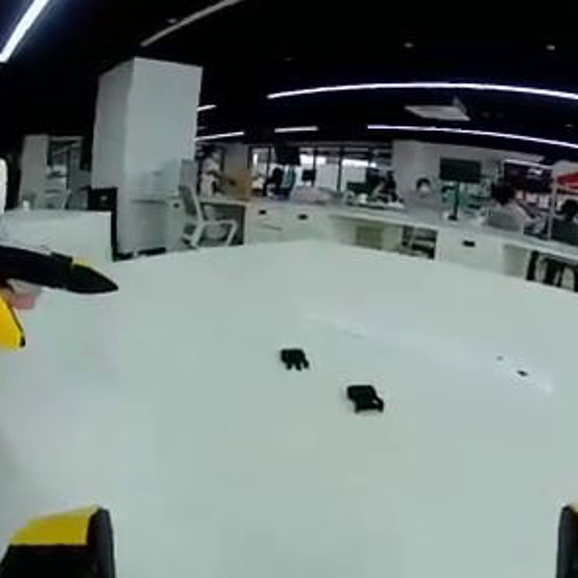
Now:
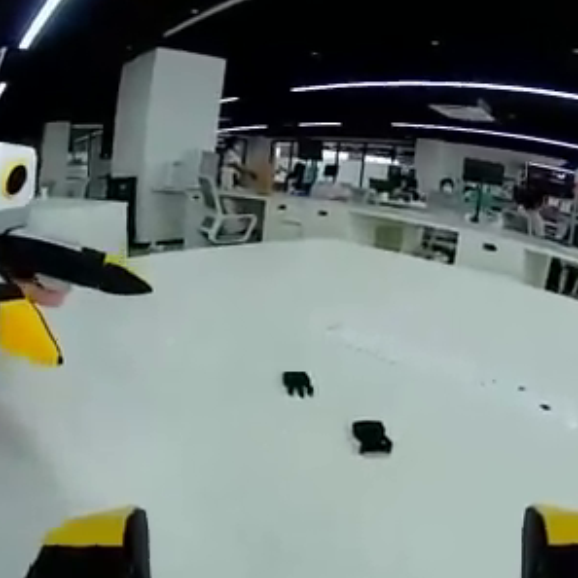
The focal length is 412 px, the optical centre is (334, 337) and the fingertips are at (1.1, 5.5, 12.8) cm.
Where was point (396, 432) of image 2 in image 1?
[386, 394]
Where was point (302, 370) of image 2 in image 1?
[298, 348]
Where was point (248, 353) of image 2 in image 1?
[234, 342]
